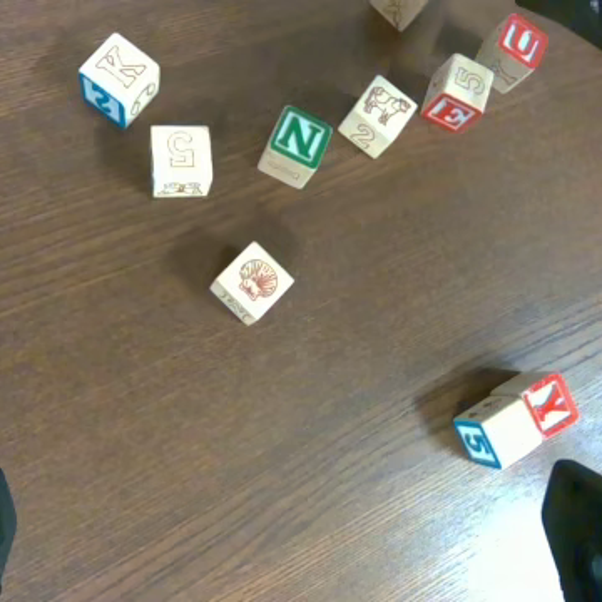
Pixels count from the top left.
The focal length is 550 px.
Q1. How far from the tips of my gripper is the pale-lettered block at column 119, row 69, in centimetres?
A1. 25.7

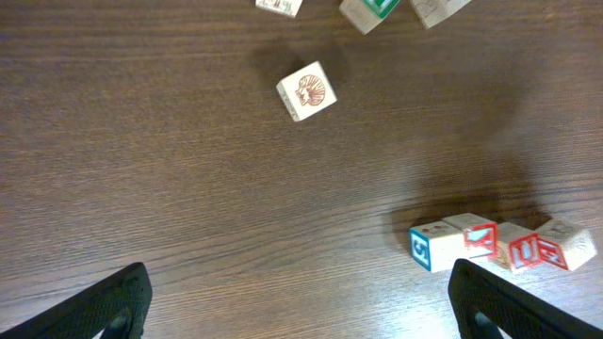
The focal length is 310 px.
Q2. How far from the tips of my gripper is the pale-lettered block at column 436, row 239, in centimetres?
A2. 17.9

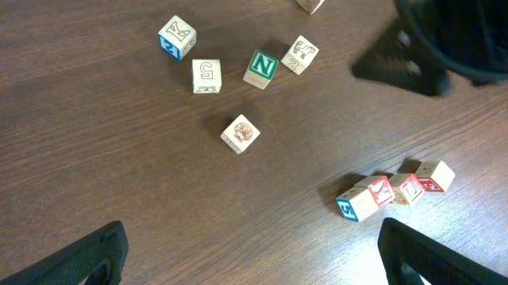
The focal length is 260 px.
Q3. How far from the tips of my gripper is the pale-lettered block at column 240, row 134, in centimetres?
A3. 19.2

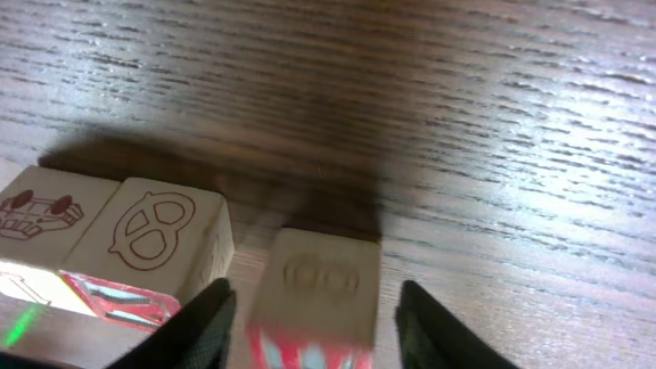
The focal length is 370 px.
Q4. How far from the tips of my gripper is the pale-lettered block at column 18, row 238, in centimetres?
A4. 7.4

